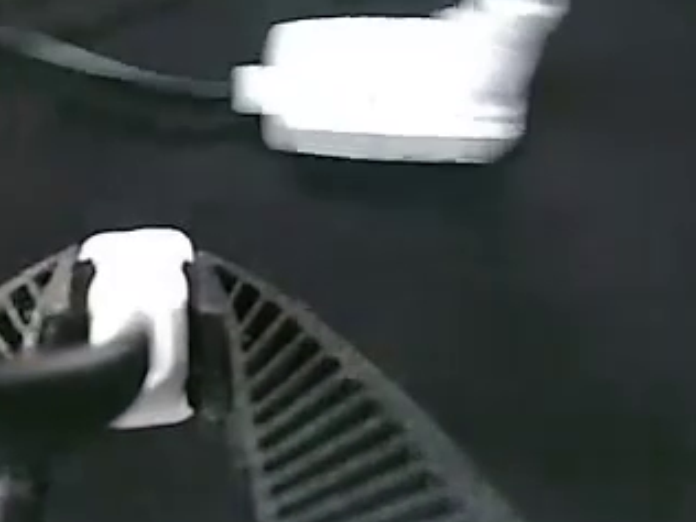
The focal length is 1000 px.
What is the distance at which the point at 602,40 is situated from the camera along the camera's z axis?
25.2 cm

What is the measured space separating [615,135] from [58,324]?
166 mm

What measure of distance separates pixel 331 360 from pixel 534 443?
0.12 m

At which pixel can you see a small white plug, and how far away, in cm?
[139,280], 12.5 cm

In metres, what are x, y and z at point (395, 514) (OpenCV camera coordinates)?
(0.004, 0.022, 0.093)

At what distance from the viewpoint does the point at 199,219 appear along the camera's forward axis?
23.2cm

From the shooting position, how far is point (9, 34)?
9.42 inches

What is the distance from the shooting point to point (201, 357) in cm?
12.5

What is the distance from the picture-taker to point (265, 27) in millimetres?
246

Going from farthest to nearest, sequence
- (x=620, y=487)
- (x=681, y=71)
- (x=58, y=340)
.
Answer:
(x=681, y=71)
(x=620, y=487)
(x=58, y=340)

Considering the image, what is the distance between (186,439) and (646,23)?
5.90 inches

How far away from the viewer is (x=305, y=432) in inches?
4.04

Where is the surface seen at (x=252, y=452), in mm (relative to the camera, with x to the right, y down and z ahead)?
(-10, 19, 101)

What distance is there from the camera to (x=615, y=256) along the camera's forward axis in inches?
9.39

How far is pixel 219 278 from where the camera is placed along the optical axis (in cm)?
13.1

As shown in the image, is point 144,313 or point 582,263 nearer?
point 144,313

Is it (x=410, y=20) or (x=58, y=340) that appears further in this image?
(x=410, y=20)

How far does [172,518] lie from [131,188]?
2.92 inches
